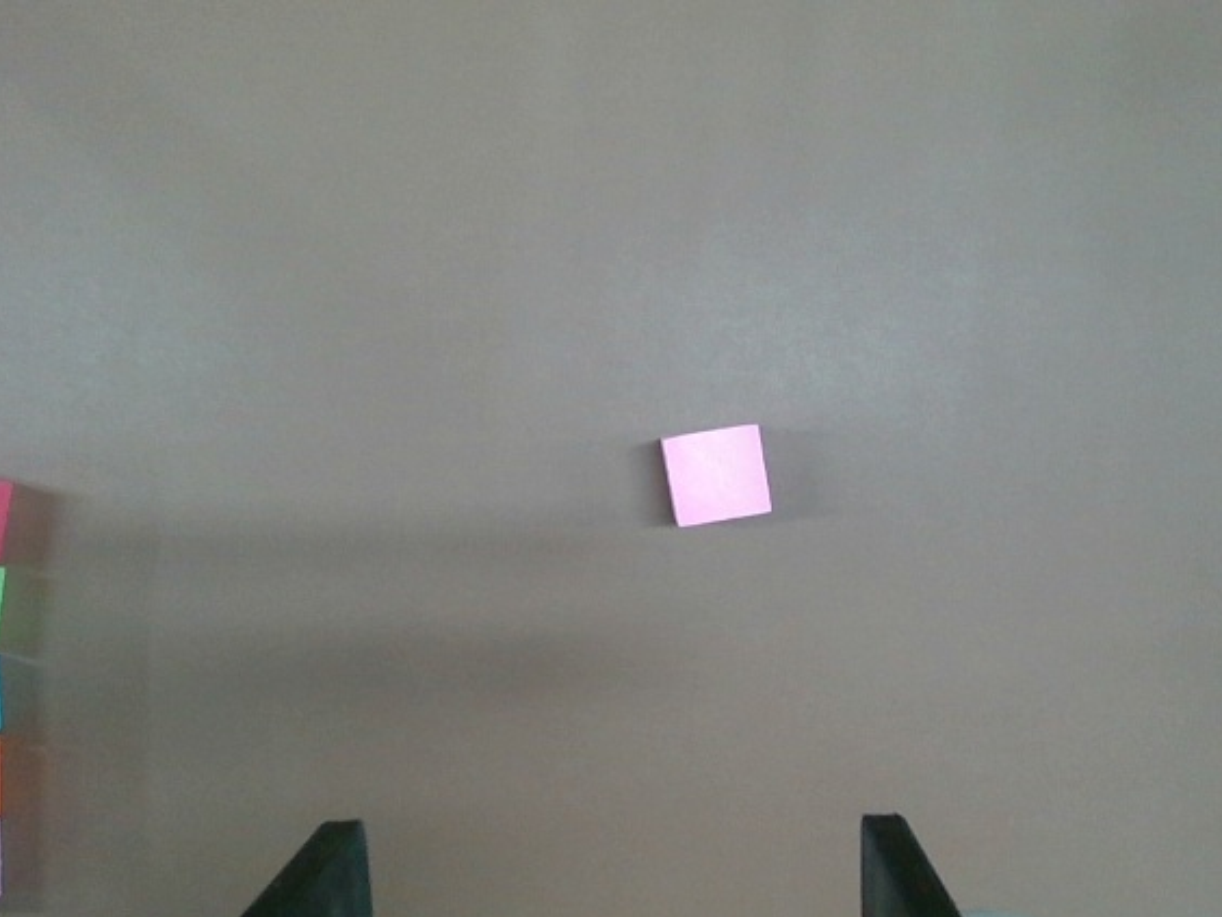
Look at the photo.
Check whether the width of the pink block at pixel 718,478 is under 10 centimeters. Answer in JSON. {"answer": true}
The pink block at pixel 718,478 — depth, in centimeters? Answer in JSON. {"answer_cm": 54.8}
